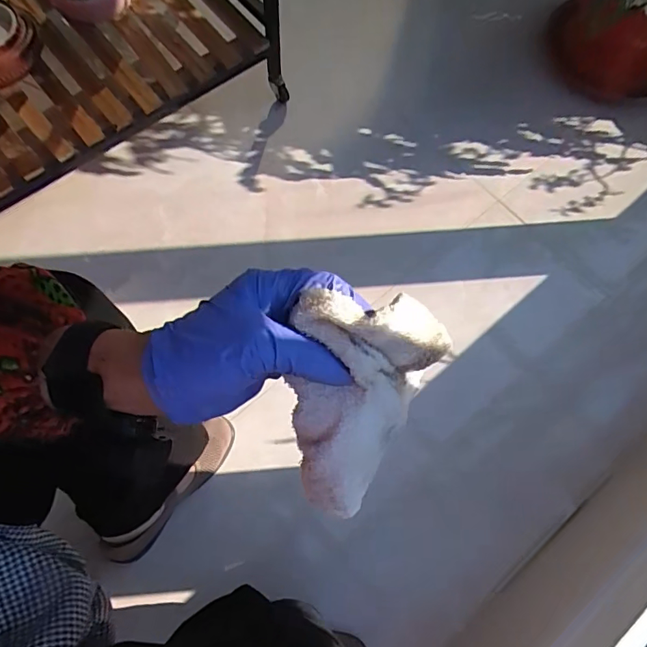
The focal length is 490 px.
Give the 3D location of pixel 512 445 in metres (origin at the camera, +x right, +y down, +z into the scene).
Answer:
(0.980, 0.640, 2.540)

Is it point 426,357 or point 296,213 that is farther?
point 296,213

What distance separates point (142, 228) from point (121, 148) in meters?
0.162

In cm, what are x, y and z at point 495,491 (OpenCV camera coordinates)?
(86.9, 85.9, 246.1)

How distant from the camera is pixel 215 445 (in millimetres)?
731

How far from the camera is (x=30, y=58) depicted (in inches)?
33.85

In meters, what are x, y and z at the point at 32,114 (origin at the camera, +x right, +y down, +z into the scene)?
(-0.493, -0.349, 0.848)

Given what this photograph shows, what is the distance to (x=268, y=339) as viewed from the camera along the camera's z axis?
9.95 inches

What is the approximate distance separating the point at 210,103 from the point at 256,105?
9.8 cm

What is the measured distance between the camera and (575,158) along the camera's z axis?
1.068 metres

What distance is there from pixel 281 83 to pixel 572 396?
6.722 ft

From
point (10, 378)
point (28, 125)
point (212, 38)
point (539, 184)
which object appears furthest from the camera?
point (539, 184)

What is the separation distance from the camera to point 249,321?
10.11 inches

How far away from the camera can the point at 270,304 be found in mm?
269

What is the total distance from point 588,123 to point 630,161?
0.121 meters

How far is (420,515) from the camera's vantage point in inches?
104.18

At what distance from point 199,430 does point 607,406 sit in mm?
2068

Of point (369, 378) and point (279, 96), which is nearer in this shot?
point (369, 378)

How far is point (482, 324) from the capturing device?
0.891 meters

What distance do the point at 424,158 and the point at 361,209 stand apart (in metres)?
0.177

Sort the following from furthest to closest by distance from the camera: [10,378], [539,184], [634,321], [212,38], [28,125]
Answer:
[634,321] → [539,184] → [212,38] → [28,125] → [10,378]

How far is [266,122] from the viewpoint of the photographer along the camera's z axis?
3.462ft

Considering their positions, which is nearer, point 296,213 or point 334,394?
point 334,394
